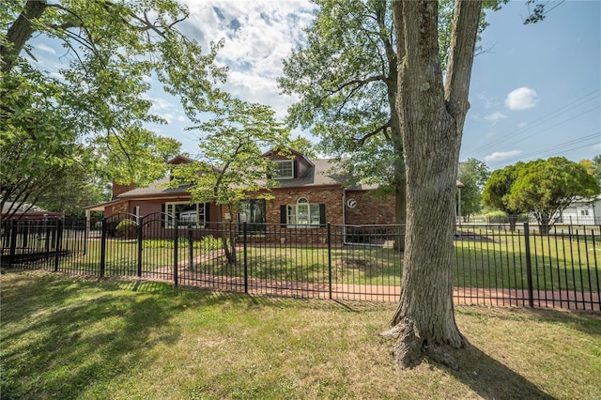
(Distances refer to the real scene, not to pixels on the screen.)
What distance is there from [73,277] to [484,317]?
1024 centimetres

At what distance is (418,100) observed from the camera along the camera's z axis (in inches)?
123

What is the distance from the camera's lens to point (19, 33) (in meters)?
6.47

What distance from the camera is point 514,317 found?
14.3 ft

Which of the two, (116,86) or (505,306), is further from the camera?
(116,86)

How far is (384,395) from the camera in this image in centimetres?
258

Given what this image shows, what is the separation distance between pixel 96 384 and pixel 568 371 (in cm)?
552

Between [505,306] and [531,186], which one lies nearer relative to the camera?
[505,306]

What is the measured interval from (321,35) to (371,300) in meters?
10.9

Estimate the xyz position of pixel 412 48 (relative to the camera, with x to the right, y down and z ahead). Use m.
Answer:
(1.41, -1.90, 3.12)

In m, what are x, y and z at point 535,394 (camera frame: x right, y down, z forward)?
(2.43, 2.01, 2.57)

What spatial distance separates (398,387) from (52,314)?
625 centimetres

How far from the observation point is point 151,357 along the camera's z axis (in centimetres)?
338

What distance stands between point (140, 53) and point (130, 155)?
4756mm

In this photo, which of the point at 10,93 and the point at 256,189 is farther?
the point at 256,189

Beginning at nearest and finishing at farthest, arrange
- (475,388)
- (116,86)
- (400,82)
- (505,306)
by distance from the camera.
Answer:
(475,388)
(400,82)
(505,306)
(116,86)

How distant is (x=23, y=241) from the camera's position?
8.66 m

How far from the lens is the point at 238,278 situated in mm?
7078

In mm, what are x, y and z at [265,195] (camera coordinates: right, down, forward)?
(-1343, -161, 9484)

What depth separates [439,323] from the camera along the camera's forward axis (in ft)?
10.6

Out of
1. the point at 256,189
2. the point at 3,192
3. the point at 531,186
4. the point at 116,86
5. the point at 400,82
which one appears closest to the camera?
the point at 400,82

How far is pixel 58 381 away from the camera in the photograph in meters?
2.94

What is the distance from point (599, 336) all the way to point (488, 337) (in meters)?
1.64
